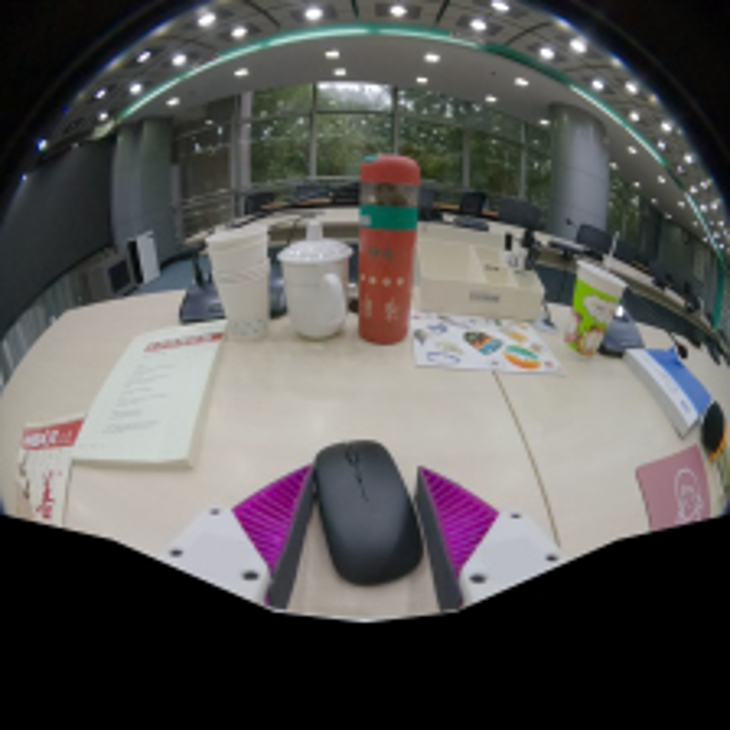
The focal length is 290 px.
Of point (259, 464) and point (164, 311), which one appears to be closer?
point (259, 464)

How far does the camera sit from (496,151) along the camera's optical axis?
148.85 inches

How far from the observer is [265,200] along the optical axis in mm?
3812

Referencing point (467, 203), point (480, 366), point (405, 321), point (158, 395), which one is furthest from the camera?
point (467, 203)

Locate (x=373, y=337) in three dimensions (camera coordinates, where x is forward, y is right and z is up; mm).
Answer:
(349, 9, 33)

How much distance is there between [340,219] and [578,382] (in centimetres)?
138.6

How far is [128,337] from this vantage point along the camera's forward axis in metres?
0.38

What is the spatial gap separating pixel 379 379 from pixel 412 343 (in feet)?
0.27

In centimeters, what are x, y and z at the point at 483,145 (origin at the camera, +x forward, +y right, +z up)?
(373.0, 220.4, 407.4)

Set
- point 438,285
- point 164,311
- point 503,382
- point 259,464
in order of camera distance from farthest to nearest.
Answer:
point 164,311 > point 438,285 > point 503,382 > point 259,464

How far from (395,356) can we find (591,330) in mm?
290

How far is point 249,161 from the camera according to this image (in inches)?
147.38

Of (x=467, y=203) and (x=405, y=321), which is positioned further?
(x=467, y=203)

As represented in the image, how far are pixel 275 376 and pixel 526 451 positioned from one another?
0.26m

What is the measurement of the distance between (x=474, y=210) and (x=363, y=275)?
106.94 inches

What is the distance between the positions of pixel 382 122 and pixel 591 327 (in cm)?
521.1

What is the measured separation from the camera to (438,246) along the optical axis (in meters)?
0.46

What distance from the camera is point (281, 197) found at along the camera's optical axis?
418.5 cm

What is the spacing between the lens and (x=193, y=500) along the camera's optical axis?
0.17m

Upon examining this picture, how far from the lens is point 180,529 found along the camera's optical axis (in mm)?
147

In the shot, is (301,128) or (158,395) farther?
(301,128)

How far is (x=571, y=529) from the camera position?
14.6 cm

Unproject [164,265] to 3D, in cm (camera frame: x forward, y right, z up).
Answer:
(392.7, -360.1, 176.5)
